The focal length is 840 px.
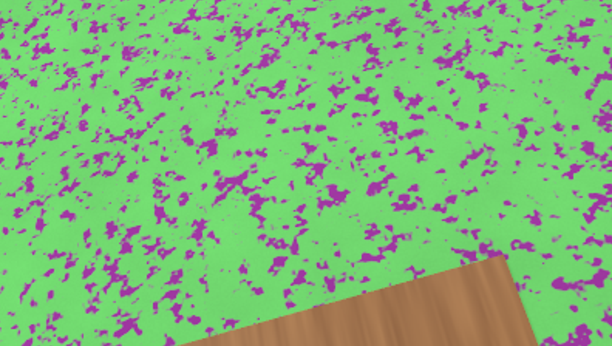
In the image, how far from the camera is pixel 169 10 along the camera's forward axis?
1.227 ft

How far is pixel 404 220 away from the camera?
0.895 feet

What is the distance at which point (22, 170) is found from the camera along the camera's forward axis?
0.331 meters

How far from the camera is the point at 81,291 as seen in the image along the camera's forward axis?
0.939 ft

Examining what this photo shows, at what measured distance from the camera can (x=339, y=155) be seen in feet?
0.976

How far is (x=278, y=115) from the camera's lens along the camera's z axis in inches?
12.49
